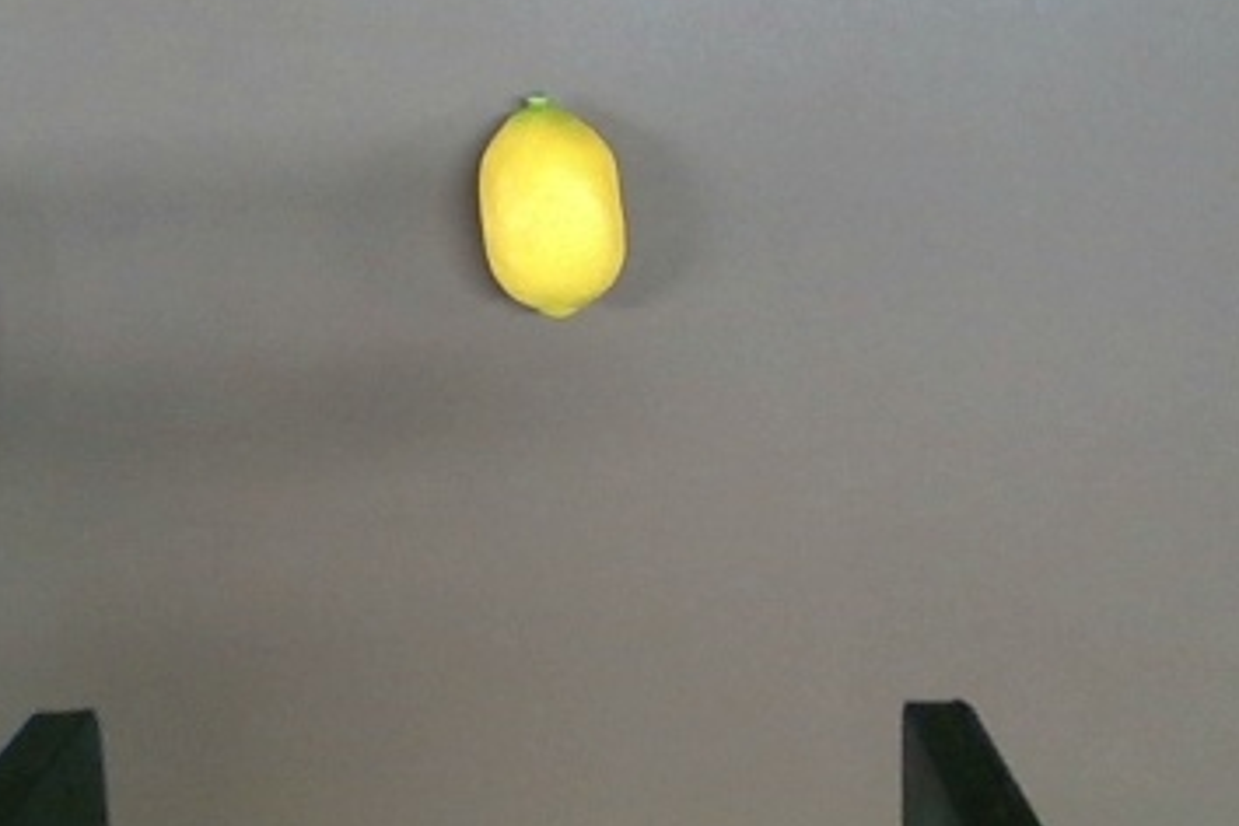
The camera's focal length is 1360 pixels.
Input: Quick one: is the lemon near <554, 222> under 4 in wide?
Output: Yes.
